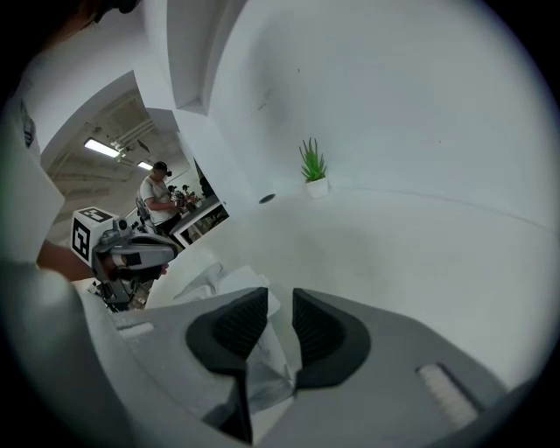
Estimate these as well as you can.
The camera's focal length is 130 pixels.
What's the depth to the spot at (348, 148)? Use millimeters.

227 mm.

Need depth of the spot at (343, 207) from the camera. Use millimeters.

233 mm.

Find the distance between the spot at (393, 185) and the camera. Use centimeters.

19.7 cm.

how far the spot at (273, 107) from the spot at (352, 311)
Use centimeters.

44.4 cm.

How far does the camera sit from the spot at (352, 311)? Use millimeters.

65 mm.

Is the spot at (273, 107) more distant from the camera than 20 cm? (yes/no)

Yes.

